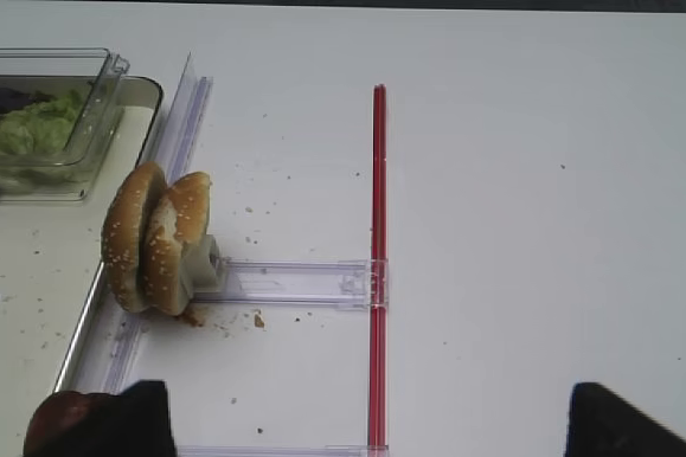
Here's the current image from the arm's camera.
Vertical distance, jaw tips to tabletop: 8.7 in.
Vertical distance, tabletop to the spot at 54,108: 1.0 in.
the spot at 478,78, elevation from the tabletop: 0.0 in.
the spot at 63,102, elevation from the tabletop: 1.0 in.
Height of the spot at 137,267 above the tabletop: 2.7 in.
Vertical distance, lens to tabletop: 13.3 in.
